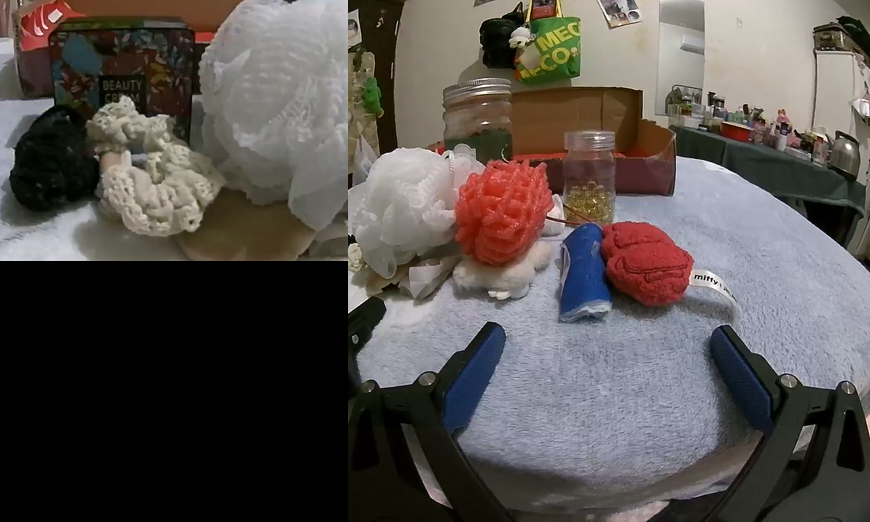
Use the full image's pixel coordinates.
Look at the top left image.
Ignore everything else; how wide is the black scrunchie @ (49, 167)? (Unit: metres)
0.034 m
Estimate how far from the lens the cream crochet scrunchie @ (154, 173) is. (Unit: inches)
5.1 in
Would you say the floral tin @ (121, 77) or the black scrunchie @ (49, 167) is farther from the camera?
the floral tin
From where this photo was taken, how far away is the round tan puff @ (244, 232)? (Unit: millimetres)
116 mm
